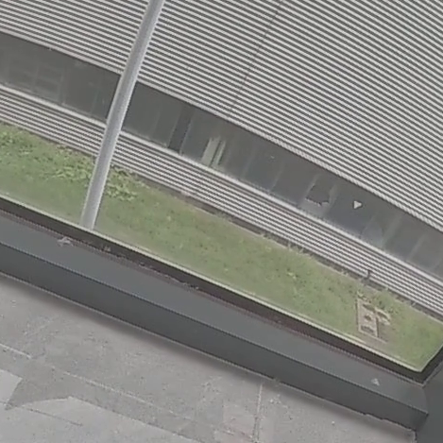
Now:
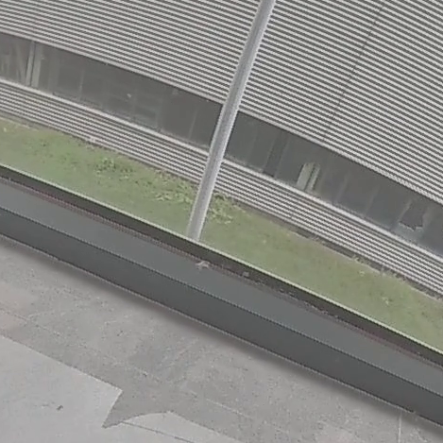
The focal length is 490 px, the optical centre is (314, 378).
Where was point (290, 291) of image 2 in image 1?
[152, 264]
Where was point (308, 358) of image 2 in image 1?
[169, 329]
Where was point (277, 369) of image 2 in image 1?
[137, 341]
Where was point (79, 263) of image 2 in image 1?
out of view
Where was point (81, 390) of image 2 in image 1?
out of view
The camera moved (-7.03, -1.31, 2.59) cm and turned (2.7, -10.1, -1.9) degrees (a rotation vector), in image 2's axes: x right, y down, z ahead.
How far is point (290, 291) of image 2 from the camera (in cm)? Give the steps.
Match in image 1: (152, 264)
Lens distortion: too large to triangulate
Estimated depth ≈ 68.1 cm
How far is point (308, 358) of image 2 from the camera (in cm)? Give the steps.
Match in image 1: (169, 329)
Lens distortion: too large to triangulate
Estimated depth ≈ 65.3 cm
